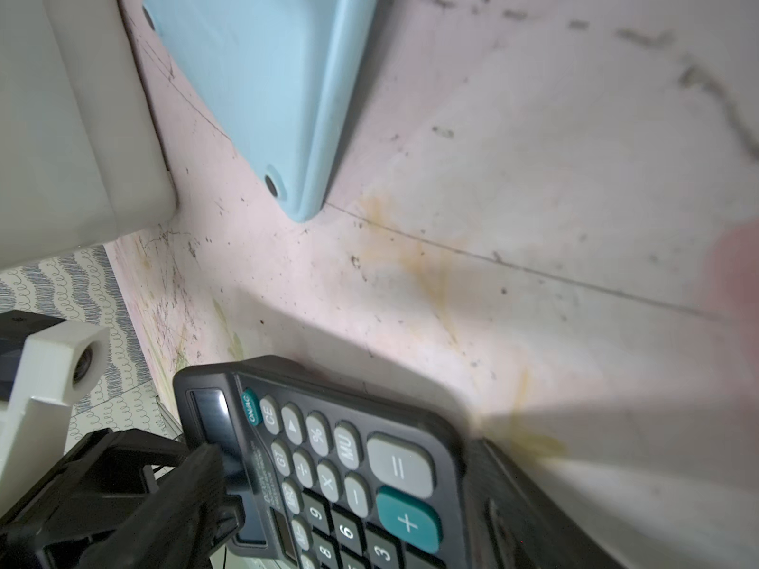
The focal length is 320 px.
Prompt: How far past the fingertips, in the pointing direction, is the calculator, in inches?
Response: 0.4 inches.

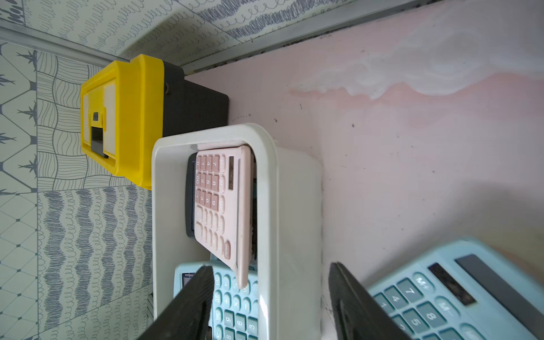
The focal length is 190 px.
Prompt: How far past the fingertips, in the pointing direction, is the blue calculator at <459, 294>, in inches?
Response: 1.4 inches.

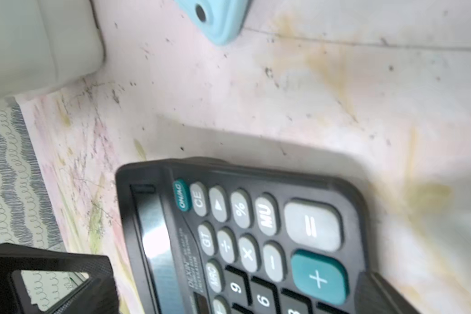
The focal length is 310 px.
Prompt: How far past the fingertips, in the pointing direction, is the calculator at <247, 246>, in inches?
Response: 1.6 inches.

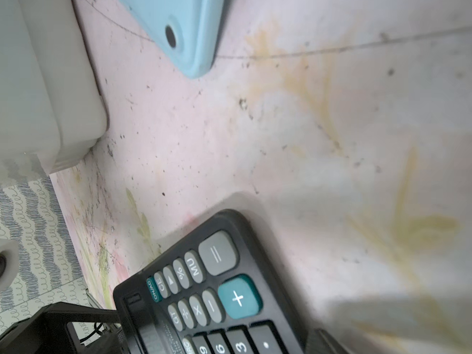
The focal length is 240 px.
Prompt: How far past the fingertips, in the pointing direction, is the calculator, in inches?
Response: 1.1 inches.

